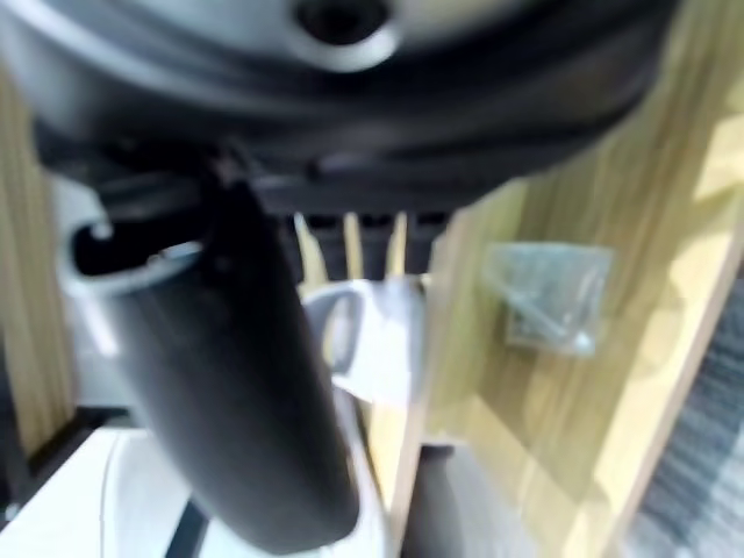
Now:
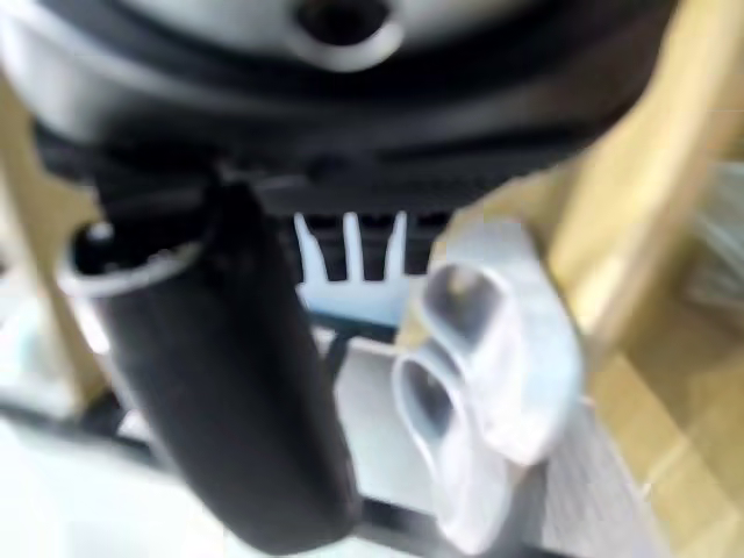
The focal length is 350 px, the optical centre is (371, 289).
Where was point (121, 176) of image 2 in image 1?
on the gripper
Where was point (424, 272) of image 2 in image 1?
on the gripper
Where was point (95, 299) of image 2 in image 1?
on the gripper
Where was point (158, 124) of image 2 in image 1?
on the gripper
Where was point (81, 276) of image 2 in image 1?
on the gripper
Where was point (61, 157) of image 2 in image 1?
on the gripper
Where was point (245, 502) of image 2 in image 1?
on the gripper
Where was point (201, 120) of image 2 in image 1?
on the gripper
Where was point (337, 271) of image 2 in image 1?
on the gripper
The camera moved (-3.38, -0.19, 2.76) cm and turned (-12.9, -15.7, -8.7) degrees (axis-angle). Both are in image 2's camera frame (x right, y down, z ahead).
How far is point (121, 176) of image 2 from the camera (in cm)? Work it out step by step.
In image 1: it moves with the camera, so can't triangulate
Depth by eye: about 5.0 cm
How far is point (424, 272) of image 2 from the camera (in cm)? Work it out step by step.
In image 1: it moves with the camera, so can't triangulate
Depth by eye: about 13.4 cm
